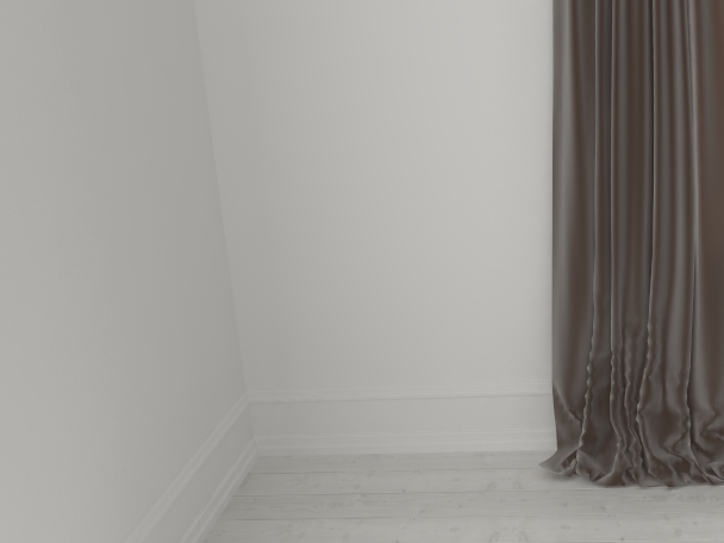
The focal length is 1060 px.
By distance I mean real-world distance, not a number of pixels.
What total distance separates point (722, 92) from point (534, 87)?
1.66 feet

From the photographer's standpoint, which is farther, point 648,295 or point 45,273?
point 648,295

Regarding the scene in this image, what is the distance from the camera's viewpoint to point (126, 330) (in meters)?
2.47

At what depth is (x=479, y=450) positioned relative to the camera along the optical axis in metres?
3.16

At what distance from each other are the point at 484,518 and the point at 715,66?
132 centimetres

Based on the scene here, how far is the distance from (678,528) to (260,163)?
1525 millimetres

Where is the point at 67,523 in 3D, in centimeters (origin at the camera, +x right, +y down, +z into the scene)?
(-58, 50, 215)

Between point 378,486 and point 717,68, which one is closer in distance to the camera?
point 717,68

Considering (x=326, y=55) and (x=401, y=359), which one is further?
(x=401, y=359)

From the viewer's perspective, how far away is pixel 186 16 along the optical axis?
2.93 m

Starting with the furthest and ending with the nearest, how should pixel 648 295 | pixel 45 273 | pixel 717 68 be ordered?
1. pixel 648 295
2. pixel 717 68
3. pixel 45 273

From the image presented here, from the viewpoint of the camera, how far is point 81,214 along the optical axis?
228 centimetres

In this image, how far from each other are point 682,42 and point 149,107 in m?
1.34

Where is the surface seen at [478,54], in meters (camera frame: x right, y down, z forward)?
(0.32, -0.59, 2.88)

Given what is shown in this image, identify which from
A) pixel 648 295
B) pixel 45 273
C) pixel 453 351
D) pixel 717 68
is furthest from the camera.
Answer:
pixel 453 351

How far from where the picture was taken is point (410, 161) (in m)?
2.99

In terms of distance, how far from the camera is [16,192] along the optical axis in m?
2.03

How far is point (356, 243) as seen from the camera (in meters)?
3.08

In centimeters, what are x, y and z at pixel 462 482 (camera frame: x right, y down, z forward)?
(28, 60, 297)

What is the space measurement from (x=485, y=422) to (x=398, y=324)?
40cm

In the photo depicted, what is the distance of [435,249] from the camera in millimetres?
3045

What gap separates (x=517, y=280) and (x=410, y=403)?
502mm

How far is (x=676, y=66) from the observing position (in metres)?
2.66
